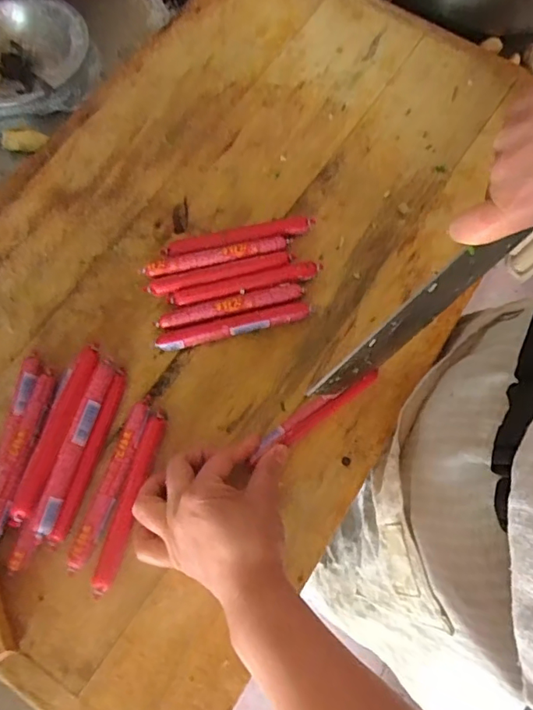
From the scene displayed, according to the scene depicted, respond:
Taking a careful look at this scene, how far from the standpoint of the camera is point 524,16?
60.9 cm

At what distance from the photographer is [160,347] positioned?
1.525 ft

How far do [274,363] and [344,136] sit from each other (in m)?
0.274

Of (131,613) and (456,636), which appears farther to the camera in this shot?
(131,613)

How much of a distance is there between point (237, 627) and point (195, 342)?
22.8 centimetres

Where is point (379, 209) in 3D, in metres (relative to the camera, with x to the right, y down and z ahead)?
(0.114, -0.147, 0.521)

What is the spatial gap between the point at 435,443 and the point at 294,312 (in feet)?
0.581

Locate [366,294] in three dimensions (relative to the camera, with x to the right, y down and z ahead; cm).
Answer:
(9.5, -5.8, 49.2)

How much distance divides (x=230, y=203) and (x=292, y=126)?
0.123 meters

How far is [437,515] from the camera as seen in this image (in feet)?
1.099

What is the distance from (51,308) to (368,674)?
39.1cm

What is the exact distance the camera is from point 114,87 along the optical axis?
1.868ft

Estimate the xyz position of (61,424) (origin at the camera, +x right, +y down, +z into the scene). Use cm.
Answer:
(-16.4, 5.5, 42.5)

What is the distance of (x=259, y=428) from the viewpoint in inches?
17.75

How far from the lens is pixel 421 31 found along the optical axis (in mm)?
604

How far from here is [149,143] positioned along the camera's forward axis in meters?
0.547

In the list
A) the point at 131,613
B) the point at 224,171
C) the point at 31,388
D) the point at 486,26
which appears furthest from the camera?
the point at 486,26

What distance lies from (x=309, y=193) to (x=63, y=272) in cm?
25.4

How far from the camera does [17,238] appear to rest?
1.653 ft

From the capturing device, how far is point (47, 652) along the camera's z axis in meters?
0.394

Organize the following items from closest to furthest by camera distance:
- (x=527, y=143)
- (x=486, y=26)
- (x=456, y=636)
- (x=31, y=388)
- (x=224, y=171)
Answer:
1. (x=527, y=143)
2. (x=456, y=636)
3. (x=31, y=388)
4. (x=224, y=171)
5. (x=486, y=26)

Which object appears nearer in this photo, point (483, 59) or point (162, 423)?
point (162, 423)

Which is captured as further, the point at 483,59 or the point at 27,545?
the point at 483,59
